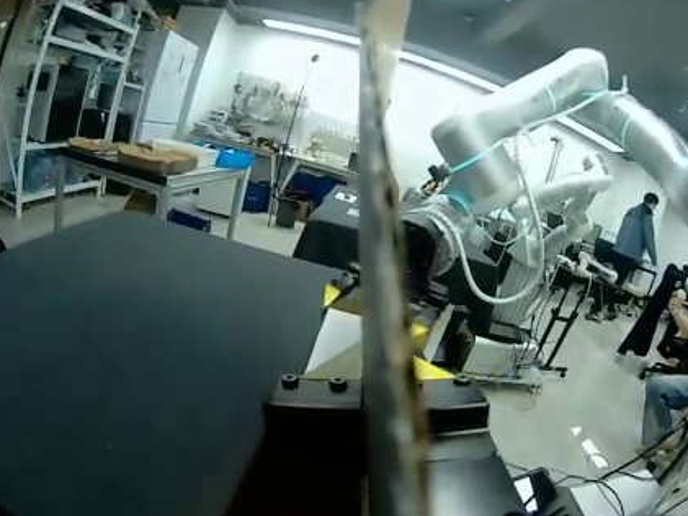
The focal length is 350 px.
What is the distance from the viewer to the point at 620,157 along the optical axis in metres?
4.057

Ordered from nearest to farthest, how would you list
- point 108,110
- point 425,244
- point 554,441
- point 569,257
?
point 425,244, point 554,441, point 569,257, point 108,110

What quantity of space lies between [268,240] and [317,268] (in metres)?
2.655

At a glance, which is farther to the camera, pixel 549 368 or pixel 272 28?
pixel 272 28

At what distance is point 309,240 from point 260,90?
3.989m

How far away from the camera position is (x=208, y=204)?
11.999ft

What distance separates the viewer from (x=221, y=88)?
4.267 metres

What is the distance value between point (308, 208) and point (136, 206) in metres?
2.428

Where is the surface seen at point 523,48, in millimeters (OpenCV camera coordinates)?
(2428, -2851, 3585)

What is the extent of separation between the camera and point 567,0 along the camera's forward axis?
212.7 centimetres

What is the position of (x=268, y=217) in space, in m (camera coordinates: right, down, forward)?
(-0.903, -0.467, 4.038)

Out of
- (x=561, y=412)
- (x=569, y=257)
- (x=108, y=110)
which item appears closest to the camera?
(x=561, y=412)

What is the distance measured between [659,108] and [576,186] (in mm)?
4480

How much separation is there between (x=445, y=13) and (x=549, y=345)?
4.092 meters

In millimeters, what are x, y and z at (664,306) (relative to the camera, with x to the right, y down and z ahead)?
(2566, 482, 1867)

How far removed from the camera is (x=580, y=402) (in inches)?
65.33

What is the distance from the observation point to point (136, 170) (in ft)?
4.024

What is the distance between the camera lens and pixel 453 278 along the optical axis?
1.207 m

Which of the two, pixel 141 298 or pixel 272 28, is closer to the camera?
pixel 141 298

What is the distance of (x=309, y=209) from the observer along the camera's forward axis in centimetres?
408.0

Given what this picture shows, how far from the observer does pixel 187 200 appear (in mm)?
3664

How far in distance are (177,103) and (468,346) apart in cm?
407.1

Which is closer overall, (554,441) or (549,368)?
(554,441)
